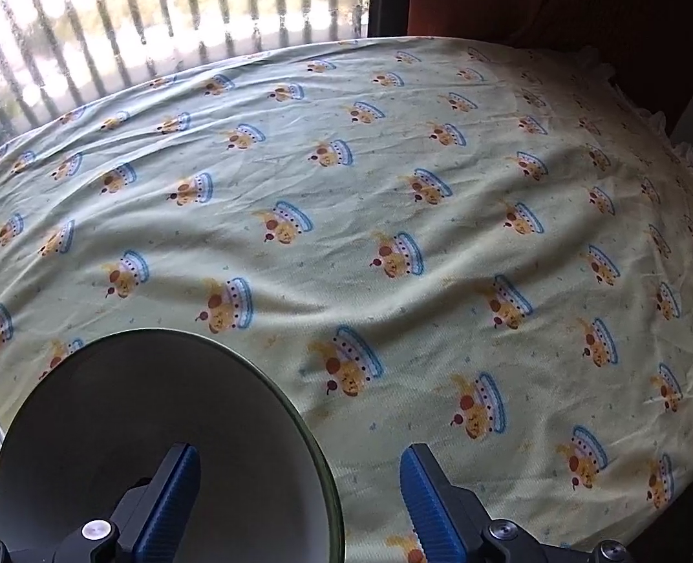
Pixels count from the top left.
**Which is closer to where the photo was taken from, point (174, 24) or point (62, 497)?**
Point (62, 497)

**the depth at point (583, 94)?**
About 47.4 cm

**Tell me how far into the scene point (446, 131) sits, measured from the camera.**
About 35.9 cm

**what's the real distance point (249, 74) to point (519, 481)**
About 45.5 cm

